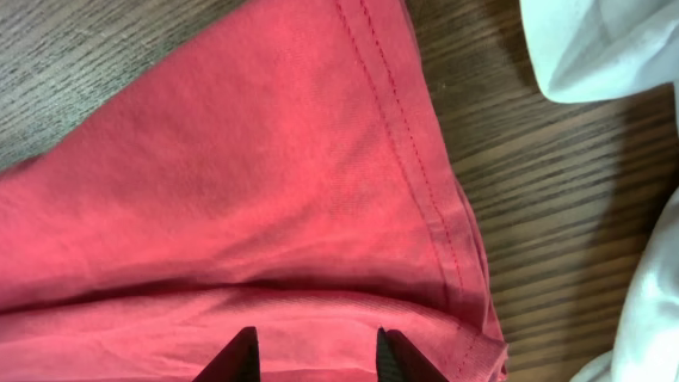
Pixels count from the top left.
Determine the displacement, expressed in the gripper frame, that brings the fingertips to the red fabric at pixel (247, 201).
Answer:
Left by 31 mm / up by 11 mm / forward by 63 mm
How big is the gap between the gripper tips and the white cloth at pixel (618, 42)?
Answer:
114 mm
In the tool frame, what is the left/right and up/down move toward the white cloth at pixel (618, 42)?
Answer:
Right by 80 mm / up by 68 mm
